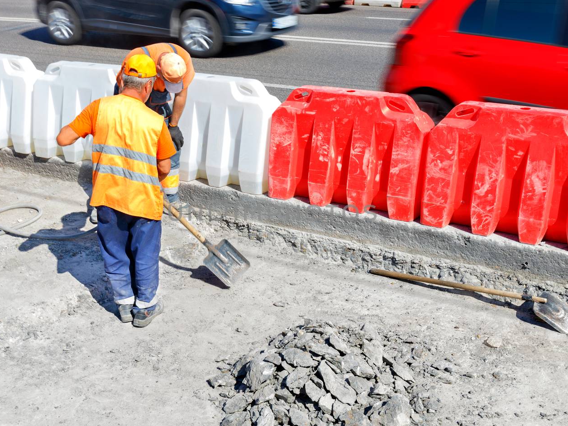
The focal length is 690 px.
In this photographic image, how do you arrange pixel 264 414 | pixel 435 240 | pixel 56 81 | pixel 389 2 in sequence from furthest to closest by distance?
pixel 389 2
pixel 56 81
pixel 435 240
pixel 264 414

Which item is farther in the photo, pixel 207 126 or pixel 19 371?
pixel 207 126

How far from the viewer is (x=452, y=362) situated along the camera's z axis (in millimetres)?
4235

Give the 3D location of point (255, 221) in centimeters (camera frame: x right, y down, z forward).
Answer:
(-24, 7, 578)

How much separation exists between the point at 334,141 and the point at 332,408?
2.35 meters

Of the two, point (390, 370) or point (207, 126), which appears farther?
point (207, 126)

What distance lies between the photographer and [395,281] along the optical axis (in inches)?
204

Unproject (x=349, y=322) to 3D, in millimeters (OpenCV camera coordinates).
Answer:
(430, 721, 4559)

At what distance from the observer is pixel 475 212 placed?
5012 mm

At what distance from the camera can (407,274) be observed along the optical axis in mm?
5208

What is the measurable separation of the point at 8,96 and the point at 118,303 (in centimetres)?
309

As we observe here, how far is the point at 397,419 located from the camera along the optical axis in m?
3.60

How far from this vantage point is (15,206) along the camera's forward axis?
6.08 m

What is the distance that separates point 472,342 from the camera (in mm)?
4461

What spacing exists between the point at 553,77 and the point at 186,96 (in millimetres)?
3010

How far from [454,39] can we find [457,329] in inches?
110

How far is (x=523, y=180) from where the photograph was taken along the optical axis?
4.85 m

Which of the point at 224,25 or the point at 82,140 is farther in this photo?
the point at 224,25

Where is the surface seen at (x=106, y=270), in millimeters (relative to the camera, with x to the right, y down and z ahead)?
(-1182, 383, 4561)

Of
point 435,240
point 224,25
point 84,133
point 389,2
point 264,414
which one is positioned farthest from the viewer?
point 389,2

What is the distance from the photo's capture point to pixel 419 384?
401 centimetres

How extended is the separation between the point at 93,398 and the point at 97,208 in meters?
1.21

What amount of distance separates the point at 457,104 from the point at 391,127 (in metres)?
1.30
